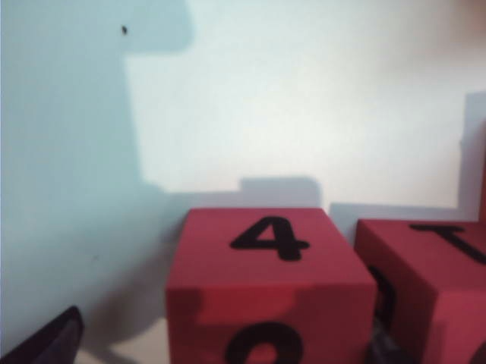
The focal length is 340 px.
Is the red cube at pixel (269, 286) to your left, gripper-wise? Reply YES or NO.
NO
